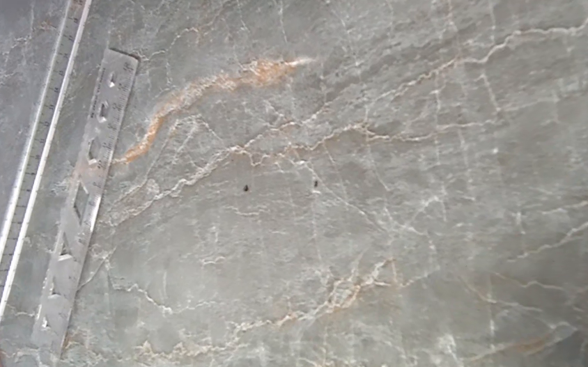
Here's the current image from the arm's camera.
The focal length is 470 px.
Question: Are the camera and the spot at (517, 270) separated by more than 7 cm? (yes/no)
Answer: yes

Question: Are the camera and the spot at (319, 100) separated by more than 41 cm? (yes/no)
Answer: no

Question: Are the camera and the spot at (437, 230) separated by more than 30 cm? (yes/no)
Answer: no

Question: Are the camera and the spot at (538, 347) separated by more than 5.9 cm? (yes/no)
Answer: yes

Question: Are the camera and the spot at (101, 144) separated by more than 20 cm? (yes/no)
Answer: yes

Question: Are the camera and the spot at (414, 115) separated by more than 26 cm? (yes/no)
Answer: no

